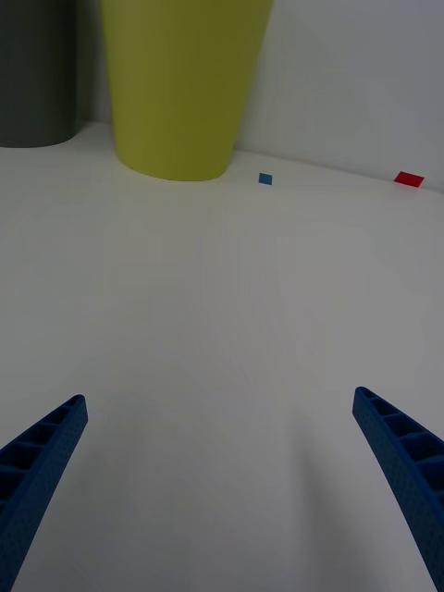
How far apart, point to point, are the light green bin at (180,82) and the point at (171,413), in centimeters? 34.2 cm
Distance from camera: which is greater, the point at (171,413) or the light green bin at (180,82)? the light green bin at (180,82)
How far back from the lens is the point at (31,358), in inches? 8.7 in
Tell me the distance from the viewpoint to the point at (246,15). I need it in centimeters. 35.5 cm
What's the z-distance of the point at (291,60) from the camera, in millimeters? 513 mm
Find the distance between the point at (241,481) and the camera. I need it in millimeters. 186 mm
